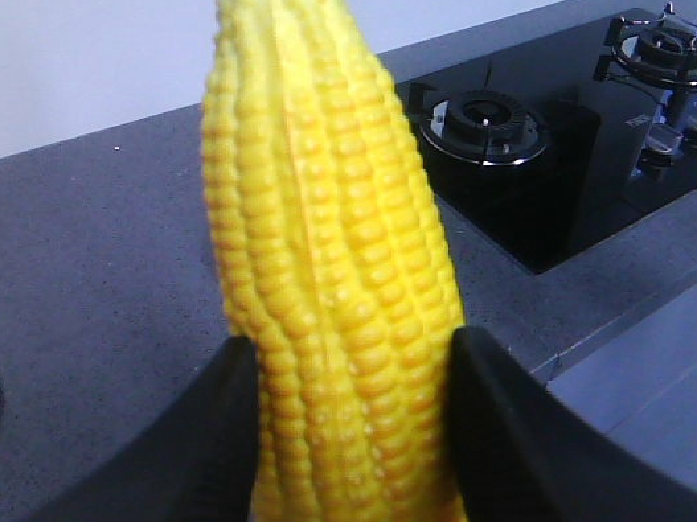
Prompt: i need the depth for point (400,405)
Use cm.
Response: About 11.1 centimetres from the camera.

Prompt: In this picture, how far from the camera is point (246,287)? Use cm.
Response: 11.1 centimetres from the camera.

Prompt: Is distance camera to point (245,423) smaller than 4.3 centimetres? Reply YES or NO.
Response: NO

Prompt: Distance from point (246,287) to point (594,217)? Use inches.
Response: 27.7 inches

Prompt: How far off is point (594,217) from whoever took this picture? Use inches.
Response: It's roughly 29.4 inches from the lens.

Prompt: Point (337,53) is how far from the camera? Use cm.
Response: 10.9 centimetres or so.

